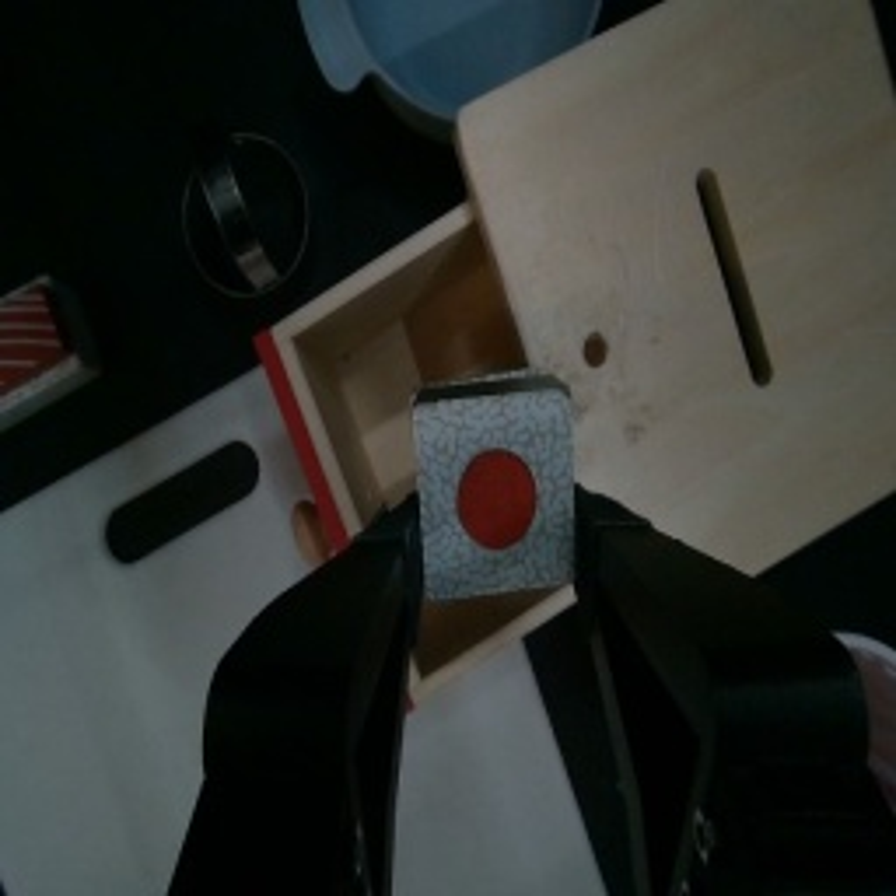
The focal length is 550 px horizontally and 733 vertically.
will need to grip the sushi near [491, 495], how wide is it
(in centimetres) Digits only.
3.7
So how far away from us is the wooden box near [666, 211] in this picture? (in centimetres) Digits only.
18.9
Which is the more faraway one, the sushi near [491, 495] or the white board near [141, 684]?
white board
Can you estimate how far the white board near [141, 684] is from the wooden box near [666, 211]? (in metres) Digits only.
0.296
